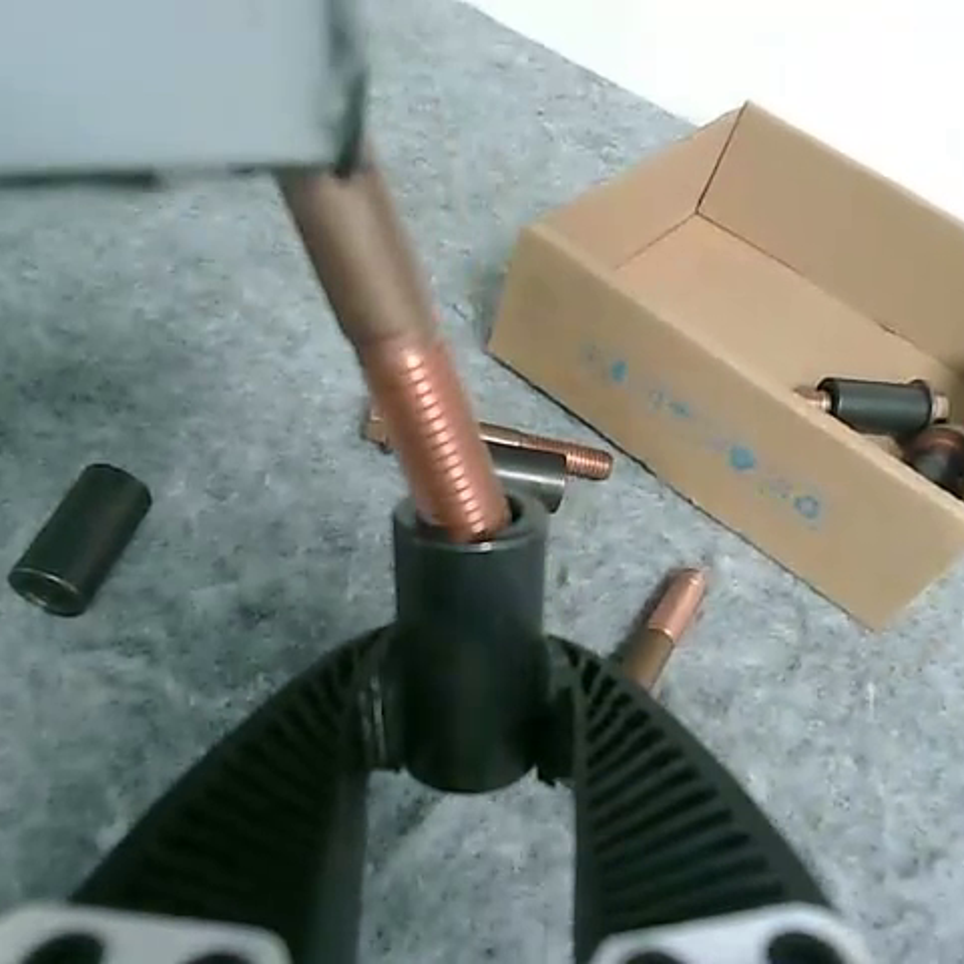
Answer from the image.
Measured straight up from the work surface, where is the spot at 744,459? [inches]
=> Approx. 1.1 inches.
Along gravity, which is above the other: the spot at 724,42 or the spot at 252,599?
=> The spot at 724,42.
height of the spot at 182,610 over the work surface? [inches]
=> Approx. 0.0 inches.
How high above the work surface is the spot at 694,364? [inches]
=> Approx. 1.8 inches.
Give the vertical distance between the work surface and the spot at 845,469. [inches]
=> Approx. 1.7 inches.
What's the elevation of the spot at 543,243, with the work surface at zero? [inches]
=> Approx. 2.1 inches.
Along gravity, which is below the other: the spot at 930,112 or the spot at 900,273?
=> The spot at 900,273.
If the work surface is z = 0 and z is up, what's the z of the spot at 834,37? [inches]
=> Approx. 2.4 inches.
